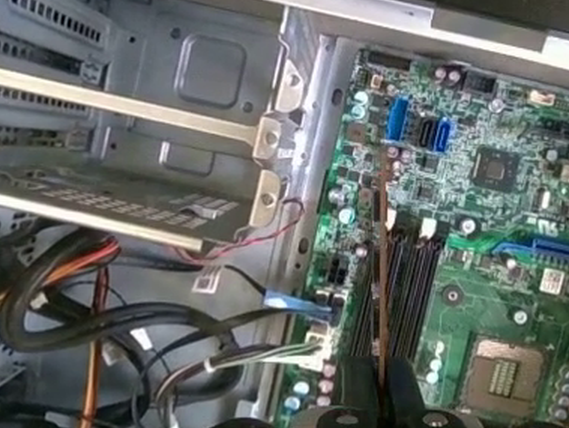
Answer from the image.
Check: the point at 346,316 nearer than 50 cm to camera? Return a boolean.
true
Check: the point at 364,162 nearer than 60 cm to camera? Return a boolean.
true
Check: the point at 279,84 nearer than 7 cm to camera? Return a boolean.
false
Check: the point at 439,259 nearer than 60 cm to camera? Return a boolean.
true
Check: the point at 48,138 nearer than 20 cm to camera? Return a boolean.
false
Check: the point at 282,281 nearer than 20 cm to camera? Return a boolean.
false
